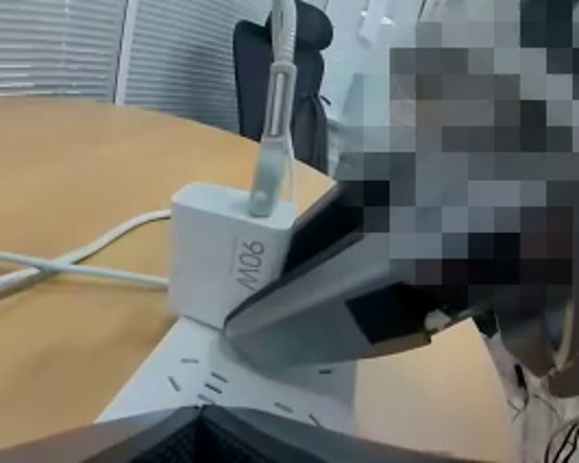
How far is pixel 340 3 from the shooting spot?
158.2 centimetres

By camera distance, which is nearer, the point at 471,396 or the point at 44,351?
the point at 44,351

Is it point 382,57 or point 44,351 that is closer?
point 44,351

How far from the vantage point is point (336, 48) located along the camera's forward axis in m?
1.753

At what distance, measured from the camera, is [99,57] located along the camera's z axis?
70.8 cm

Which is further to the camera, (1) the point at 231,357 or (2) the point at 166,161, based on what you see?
(2) the point at 166,161

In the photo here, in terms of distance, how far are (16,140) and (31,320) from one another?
0.341 m

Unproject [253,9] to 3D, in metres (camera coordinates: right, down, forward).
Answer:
(-0.095, -0.826, 1.101)

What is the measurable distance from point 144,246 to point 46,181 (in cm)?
14.2

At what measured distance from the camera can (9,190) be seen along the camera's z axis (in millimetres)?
221

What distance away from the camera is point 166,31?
0.845 metres

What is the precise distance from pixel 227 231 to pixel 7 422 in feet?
0.386

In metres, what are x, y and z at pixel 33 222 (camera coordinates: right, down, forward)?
(-0.189, -0.009, 0.196)

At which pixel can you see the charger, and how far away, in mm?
(220,261), 126 mm

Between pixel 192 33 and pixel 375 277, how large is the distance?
1.104 m

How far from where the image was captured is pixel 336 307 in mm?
98

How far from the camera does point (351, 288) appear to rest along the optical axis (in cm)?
9.4

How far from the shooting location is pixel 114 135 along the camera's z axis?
0.441 meters
